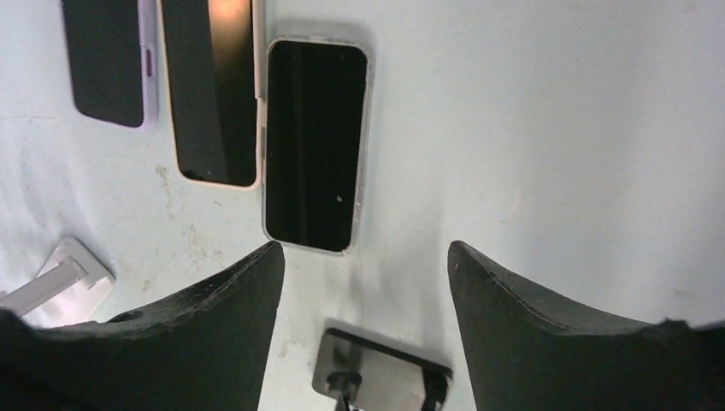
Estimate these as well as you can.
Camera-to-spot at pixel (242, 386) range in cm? 10.2 cm
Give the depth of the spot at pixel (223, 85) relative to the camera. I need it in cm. 26.0 cm
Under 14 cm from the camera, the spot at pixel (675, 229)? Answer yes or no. No
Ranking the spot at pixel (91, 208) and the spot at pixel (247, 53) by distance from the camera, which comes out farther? The spot at pixel (91, 208)
